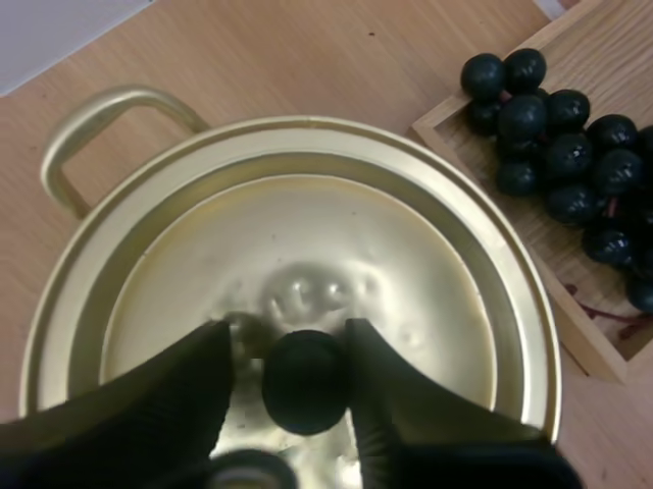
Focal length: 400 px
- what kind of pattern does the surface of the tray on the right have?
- The tray has a light brown wood grain pattern.
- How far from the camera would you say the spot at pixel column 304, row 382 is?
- 112 mm
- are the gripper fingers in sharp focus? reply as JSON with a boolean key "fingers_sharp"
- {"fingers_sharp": false}
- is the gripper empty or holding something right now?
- holding a dark round object
